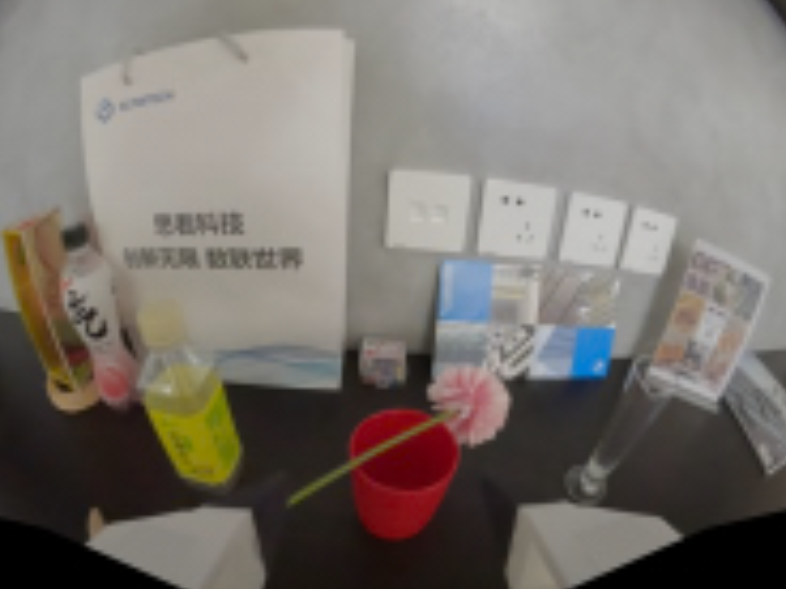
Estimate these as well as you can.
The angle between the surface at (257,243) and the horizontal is 86°.
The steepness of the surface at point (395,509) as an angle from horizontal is 84°.
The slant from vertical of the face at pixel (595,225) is 2°.
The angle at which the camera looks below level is 28°.
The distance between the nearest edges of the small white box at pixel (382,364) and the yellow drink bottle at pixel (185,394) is 16 cm.
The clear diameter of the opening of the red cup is 7 cm.
